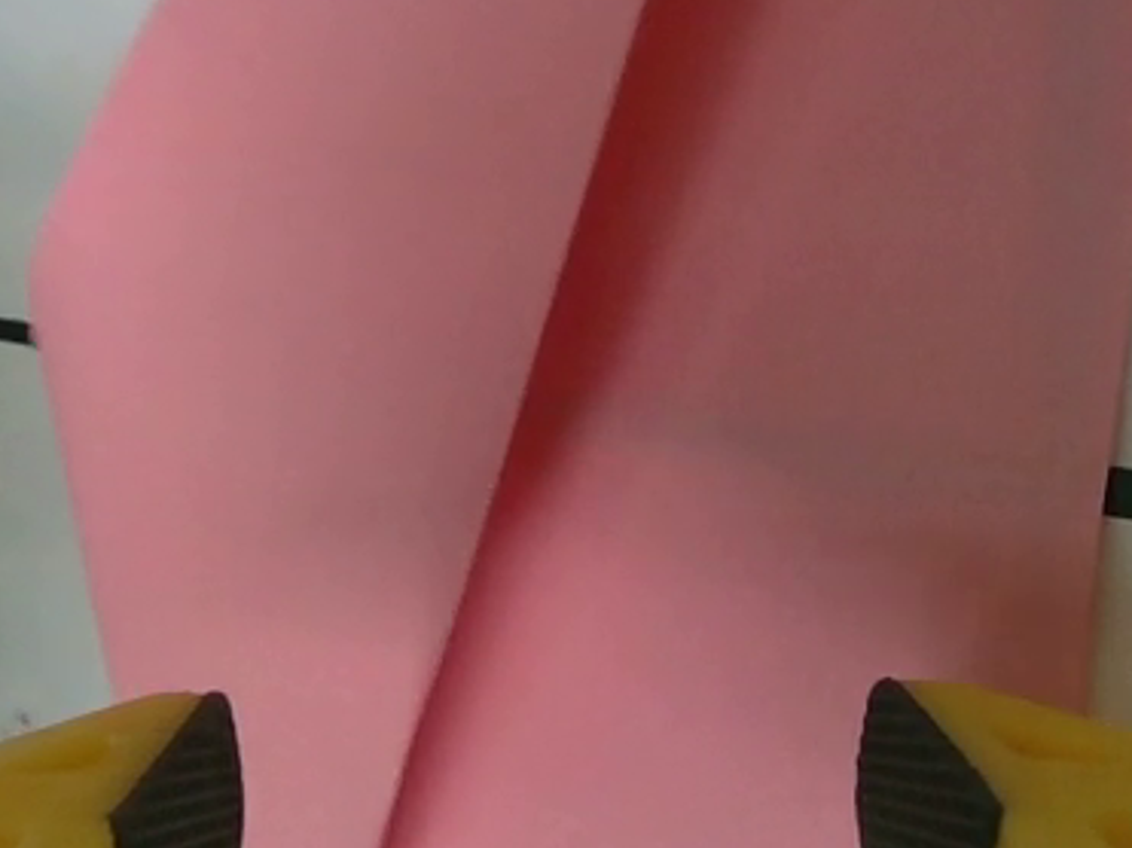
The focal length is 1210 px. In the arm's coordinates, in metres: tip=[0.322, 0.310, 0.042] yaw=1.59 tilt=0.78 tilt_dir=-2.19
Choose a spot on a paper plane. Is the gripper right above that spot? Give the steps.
Paper plane: pixel (706, 324)
Spot straight below the gripper: (740, 652)
Offset right in the picture ≈ -0.002 m
Offset up in the picture ≈ 0.031 m
Picture right, in the arm's axes = (cos(yaw), sin(yaw)) = (cos(1.59), sin(1.59)) = (-0.019, 1.000)
Picture up, in the arm's axes = (-sin(yaw), cos(yaw)) = (-1.000, -0.019)
Move = offset right * picture right + offset up * picture up = -0.002 * (-0.019, 1.000) + 0.031 * (-1.000, -0.019) = (-0.031, -0.003) m
New position = tip + move = (0.322, 0.310) + (-0.031, -0.003) = (0.291, 0.307) m
Length of the move = sqrt((-0.031)^2 + (-0.003)^2) = 0.031 m
Lined up (within 0.02 m)? 0.031 >= 0.02, so no
